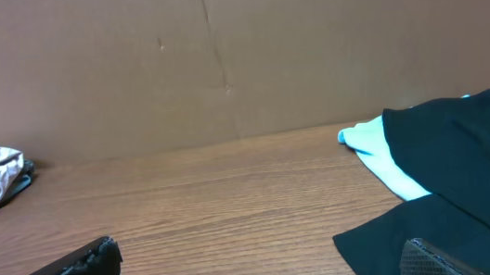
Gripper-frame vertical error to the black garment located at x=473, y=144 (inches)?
You'd move 3.6in down.
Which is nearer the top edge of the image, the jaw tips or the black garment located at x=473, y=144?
The black garment located at x=473, y=144 is closer to the top edge than the jaw tips.
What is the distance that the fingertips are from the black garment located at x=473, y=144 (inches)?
16.1in in a straight line.
